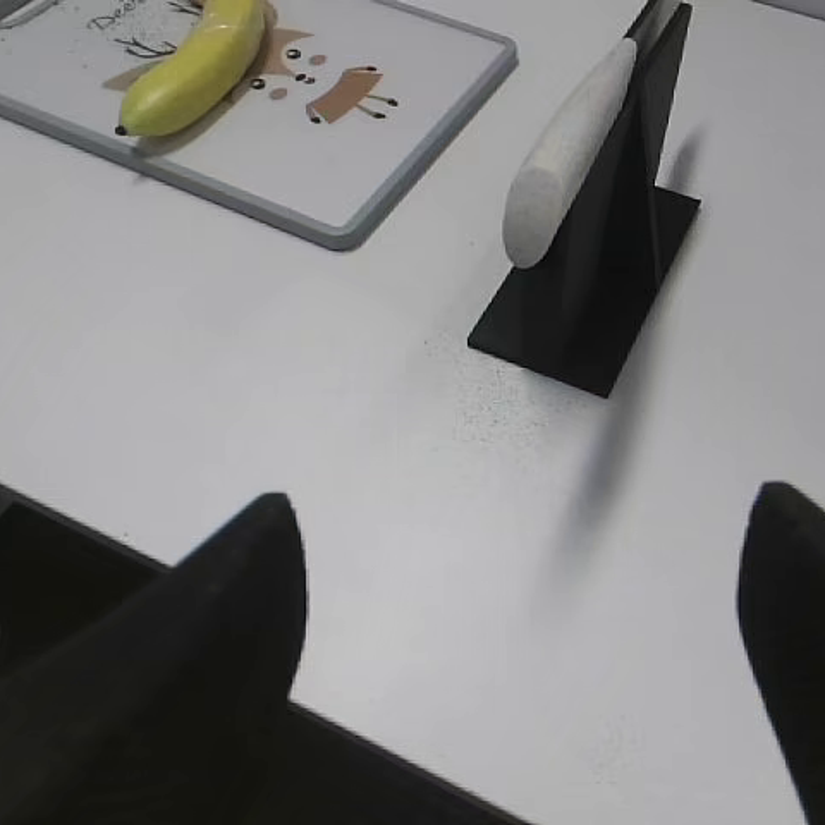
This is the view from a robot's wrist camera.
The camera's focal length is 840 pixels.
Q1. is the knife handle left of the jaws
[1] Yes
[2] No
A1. 2

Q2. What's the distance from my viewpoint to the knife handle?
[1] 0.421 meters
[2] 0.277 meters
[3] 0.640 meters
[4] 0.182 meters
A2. 2

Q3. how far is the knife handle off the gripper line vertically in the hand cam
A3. up 0.020 meters

